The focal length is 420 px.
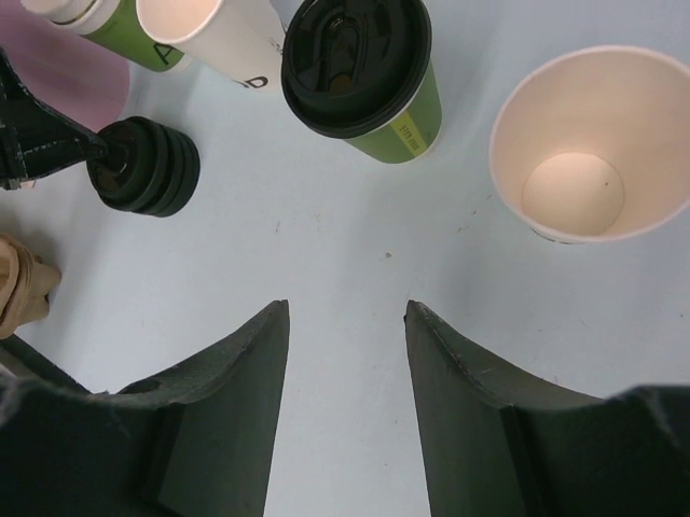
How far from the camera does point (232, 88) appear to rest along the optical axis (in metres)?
0.406

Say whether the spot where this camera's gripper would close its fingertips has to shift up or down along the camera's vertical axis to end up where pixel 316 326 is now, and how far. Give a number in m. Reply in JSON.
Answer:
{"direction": "down", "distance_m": 0.037}

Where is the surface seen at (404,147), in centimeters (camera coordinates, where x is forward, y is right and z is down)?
(28.5, 3.7, -7.8)

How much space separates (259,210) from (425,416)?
299 mm

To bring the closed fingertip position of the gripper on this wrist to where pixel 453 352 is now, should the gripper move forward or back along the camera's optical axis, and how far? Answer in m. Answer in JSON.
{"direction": "back", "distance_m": 0.054}

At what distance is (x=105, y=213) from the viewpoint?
1.517 feet

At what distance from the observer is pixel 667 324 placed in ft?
0.838

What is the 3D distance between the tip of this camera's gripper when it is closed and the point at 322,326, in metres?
0.201

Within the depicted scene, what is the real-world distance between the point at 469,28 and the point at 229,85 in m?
0.227

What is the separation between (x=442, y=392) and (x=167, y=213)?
1.278 ft

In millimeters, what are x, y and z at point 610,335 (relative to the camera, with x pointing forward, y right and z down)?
(267, 167, 47)

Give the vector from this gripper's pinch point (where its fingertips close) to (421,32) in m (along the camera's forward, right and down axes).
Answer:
(0.064, 0.037, -0.134)

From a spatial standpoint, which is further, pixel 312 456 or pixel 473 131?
pixel 312 456

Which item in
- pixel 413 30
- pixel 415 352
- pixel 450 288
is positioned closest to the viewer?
pixel 415 352

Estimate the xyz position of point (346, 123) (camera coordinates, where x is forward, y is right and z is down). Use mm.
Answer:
(233, -2, -77)

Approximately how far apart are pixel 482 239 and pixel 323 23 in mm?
175

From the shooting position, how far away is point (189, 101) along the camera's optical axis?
0.427m

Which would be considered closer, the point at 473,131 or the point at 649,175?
the point at 649,175

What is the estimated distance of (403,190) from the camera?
329mm

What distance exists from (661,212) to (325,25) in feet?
0.621

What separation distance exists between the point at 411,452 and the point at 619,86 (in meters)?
0.262

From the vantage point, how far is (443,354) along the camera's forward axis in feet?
0.308

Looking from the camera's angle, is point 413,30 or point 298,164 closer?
point 413,30

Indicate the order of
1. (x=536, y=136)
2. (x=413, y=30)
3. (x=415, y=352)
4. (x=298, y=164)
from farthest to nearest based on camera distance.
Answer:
(x=298, y=164), (x=536, y=136), (x=413, y=30), (x=415, y=352)

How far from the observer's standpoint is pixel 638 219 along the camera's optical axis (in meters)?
0.202

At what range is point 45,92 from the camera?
1.327 feet

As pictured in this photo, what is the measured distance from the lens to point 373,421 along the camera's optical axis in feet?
1.058
